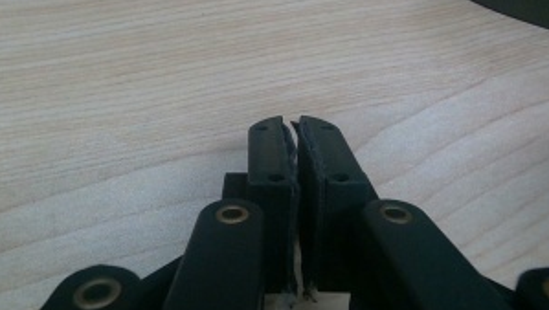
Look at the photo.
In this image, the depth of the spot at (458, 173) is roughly 11.6 centimetres.
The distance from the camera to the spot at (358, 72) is 13.3 centimetres.
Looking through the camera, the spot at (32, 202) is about 10.8 centimetres away.
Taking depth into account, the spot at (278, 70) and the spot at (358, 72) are 2.7 centimetres apart.
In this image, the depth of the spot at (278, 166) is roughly 8.1 centimetres.
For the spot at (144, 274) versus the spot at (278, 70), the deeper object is the spot at (278, 70).
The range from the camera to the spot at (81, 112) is 12.2 centimetres.
